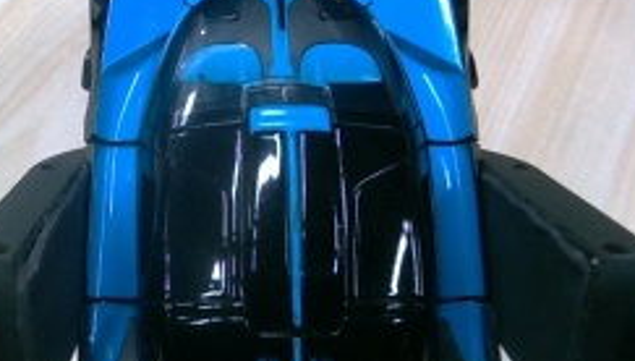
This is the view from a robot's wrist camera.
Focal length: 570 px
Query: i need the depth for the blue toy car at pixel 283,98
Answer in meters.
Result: I'd say 0.077 meters.
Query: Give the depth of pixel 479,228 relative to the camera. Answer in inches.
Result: The depth is 3.4 inches.
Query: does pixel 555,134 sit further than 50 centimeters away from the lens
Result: nope
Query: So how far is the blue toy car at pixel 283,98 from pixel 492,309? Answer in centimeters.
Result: I'd say 4.2 centimeters.
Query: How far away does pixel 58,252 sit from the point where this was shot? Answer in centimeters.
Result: It's about 6.9 centimeters away.
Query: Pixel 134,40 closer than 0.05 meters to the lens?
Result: nope
